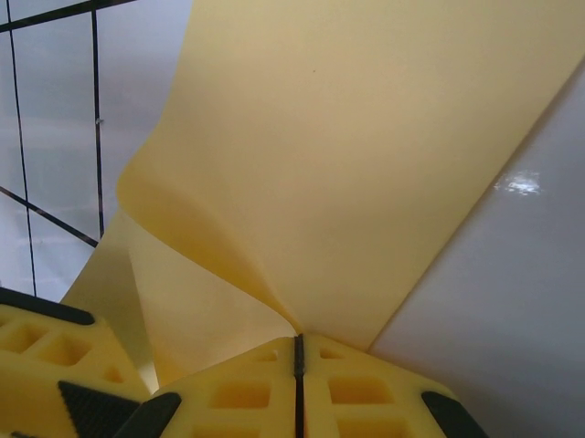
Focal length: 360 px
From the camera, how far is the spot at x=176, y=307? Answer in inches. 5.1 inches.
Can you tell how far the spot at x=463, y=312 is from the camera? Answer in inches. 2.7 inches.
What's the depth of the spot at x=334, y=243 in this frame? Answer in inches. 3.4 inches.
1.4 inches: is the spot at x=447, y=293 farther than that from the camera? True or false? True.
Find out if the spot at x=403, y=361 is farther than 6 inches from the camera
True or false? False.
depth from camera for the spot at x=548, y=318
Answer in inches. 2.4 inches.
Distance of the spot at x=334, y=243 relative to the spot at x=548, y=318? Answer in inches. 1.7 inches.
